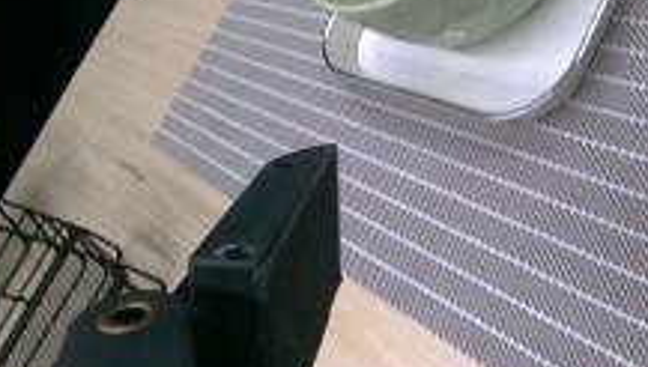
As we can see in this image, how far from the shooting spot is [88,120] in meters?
0.553

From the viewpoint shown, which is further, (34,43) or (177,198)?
(34,43)

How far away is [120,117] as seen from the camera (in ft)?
1.689

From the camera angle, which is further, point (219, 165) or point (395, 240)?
point (219, 165)

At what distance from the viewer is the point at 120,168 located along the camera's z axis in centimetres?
48.1

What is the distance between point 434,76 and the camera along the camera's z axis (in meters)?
0.289

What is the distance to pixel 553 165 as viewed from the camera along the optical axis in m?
0.232

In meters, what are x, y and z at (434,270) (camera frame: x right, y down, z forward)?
(0.044, 0.034, 0.255)

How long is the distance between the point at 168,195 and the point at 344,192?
151 millimetres

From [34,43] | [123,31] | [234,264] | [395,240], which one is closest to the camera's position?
[234,264]

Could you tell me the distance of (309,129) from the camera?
34.5cm

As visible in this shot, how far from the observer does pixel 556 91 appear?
0.223 meters

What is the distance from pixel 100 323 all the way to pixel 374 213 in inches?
8.75

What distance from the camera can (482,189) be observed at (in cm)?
25.2

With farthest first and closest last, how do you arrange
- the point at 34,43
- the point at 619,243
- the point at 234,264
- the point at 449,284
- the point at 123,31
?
the point at 34,43 → the point at 123,31 → the point at 449,284 → the point at 619,243 → the point at 234,264

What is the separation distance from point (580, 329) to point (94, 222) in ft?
1.186

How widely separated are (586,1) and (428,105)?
8.3 cm

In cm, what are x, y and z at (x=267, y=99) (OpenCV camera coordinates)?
(-3.1, -4.8, 38.4)

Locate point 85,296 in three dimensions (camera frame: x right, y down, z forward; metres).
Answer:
(-0.142, 0.069, 0.436)

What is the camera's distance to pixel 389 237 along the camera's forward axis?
279mm

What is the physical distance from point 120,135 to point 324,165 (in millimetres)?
432

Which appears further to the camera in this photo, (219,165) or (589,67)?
(219,165)

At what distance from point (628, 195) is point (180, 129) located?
30.7 centimetres
